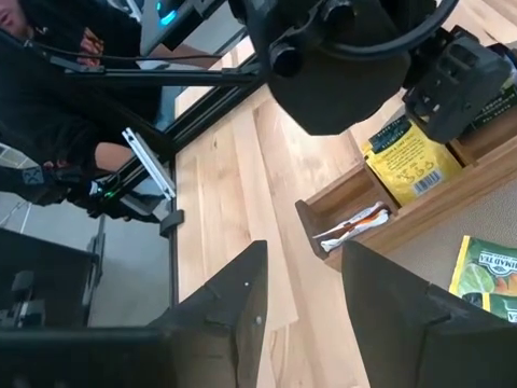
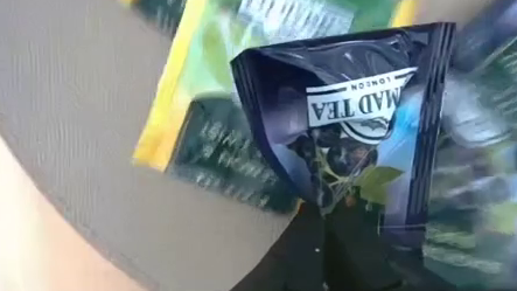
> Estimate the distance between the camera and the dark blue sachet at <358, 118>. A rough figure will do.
About 94 mm
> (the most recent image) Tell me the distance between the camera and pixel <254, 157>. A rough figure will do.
About 119 mm
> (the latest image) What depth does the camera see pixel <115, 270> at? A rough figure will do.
About 134 mm
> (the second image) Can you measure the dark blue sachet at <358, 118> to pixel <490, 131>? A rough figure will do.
About 44 mm
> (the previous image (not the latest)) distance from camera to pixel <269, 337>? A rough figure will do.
About 399 mm
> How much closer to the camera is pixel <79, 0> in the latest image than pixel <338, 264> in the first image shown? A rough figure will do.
207 mm
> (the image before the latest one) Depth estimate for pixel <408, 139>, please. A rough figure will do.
About 324 mm
